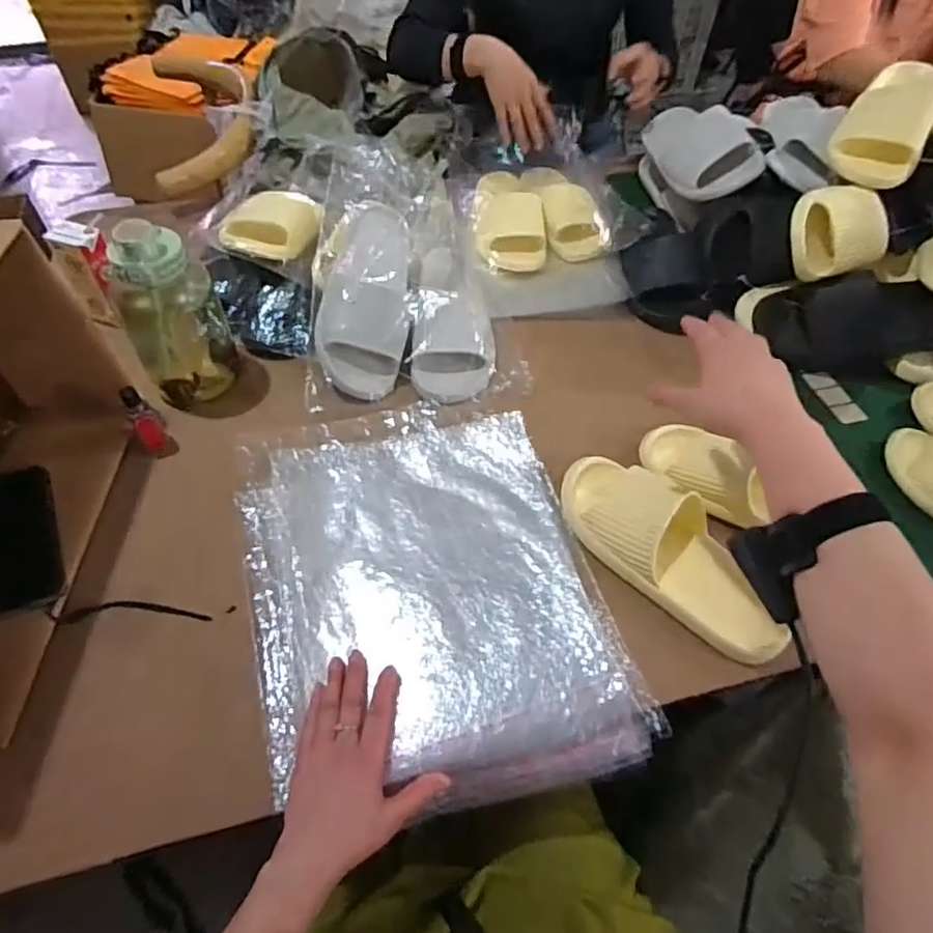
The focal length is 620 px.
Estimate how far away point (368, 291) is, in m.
0.767
